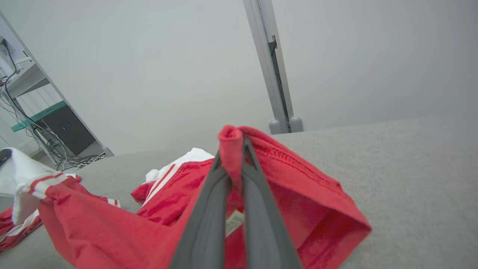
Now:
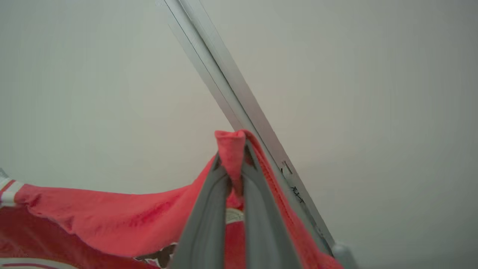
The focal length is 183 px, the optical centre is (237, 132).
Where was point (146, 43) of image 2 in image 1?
out of view
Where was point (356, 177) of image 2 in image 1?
[331, 41]
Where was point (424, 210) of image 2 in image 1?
[372, 79]
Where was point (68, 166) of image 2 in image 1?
[87, 11]
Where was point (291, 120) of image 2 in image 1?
out of view
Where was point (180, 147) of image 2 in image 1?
out of view
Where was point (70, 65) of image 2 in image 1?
out of view
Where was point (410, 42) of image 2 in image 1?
out of view
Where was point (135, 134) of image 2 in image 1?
out of view
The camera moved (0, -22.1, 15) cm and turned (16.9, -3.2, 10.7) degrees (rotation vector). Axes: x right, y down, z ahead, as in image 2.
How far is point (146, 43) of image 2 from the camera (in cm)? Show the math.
Match in image 1: out of view, so can't triangulate
Depth ≈ 35.2 cm
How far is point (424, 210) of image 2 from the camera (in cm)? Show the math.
Match in image 1: (372, 79)
Lens distortion: too large to triangulate
Depth ≈ 34.1 cm
